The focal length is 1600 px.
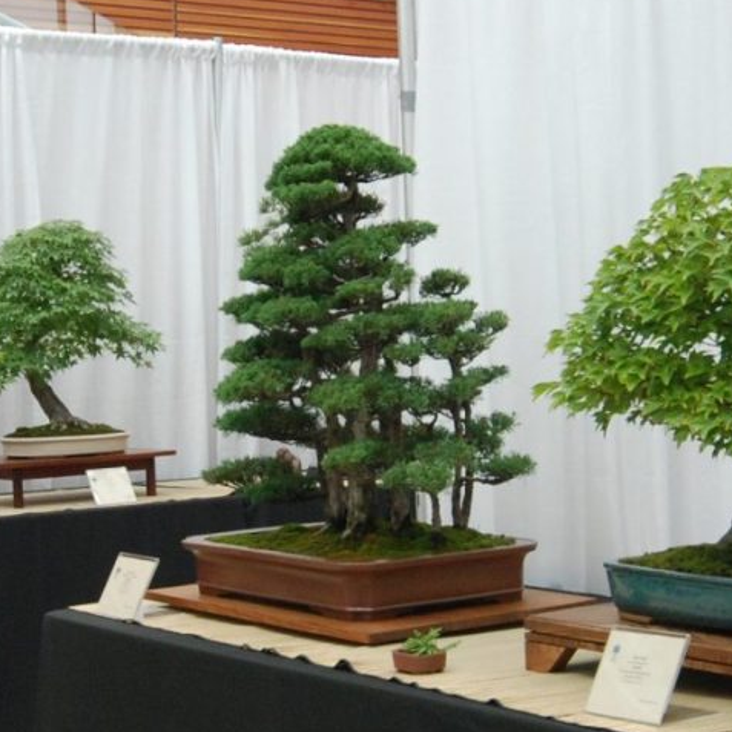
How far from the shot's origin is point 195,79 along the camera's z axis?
4620 mm

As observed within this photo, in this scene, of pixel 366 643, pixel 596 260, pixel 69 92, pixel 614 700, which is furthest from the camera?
pixel 69 92

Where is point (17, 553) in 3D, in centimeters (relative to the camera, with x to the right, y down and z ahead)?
(-81, 44, 371)

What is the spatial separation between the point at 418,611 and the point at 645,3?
92cm

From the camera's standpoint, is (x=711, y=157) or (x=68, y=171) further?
(x=68, y=171)

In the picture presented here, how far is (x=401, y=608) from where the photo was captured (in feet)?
6.70

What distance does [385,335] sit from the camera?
6.98ft

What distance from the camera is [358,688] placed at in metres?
1.76

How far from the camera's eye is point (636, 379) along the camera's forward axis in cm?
163

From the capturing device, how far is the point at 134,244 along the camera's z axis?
452 cm

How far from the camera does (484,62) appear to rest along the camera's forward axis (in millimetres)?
2527

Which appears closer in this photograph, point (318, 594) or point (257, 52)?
point (318, 594)

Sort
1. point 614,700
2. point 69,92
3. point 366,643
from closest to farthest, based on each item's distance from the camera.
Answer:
point 614,700 → point 366,643 → point 69,92

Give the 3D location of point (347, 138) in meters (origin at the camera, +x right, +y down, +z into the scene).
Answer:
(-0.03, -0.32, 2.24)

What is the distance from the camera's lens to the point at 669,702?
1.61m

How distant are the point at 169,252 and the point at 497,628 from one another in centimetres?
266

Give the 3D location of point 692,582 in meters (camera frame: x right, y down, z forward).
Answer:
(0.33, 0.22, 1.63)

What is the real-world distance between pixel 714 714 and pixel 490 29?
51.0 inches

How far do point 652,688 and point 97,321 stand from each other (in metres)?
2.54

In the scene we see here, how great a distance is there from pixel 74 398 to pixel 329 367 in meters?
2.28

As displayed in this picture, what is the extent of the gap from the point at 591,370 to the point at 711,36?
743 millimetres

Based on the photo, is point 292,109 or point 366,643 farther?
point 292,109

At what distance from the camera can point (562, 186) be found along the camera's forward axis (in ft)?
7.93
